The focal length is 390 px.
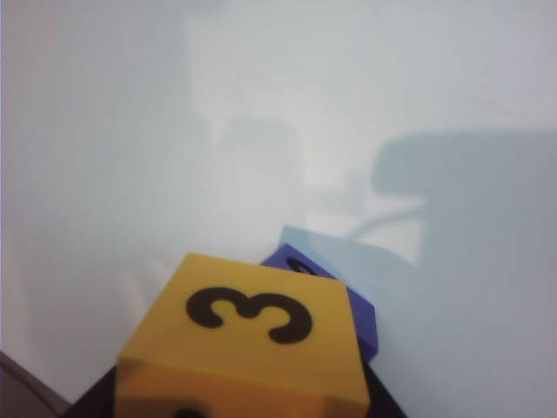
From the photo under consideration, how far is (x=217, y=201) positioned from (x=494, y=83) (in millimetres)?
131

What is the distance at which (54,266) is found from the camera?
21.2 centimetres

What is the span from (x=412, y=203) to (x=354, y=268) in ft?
0.127

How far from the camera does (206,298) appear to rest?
0.100 metres

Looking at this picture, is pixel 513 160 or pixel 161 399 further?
pixel 513 160

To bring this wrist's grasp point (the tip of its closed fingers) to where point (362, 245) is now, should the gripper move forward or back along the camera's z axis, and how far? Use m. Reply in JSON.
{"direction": "forward", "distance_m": 0.083}

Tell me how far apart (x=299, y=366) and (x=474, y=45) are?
0.149 meters

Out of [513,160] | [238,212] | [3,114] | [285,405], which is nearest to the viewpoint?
[285,405]

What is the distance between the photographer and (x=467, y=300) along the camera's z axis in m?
0.171

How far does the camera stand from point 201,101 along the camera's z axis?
189 millimetres

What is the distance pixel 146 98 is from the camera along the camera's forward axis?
0.195m

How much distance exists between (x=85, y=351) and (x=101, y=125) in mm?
119

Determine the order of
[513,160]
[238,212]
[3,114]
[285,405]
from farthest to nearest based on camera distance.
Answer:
[3,114]
[238,212]
[513,160]
[285,405]

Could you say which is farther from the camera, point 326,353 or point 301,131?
point 301,131

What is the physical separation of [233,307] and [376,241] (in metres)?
0.097

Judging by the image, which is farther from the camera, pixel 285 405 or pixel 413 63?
pixel 413 63

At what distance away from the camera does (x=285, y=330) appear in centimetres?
9.3

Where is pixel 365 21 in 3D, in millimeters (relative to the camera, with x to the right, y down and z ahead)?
(36, -80, 171)

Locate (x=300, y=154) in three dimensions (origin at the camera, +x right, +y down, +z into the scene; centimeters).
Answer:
(0.8, -2.4, 18.1)

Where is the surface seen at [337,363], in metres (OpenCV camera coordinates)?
(0.012, 0.034, 0.086)

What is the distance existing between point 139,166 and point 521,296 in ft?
0.602

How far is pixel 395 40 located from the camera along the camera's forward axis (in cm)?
16.9

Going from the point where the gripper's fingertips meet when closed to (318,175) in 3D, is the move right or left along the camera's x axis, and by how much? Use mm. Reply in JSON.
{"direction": "right", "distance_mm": 25}

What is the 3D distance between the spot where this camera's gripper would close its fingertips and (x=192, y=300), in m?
0.020

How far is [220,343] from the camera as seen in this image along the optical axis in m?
0.083

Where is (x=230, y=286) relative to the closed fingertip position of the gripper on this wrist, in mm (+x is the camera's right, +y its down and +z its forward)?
(-5, -16, 11)

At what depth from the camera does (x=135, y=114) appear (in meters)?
0.196
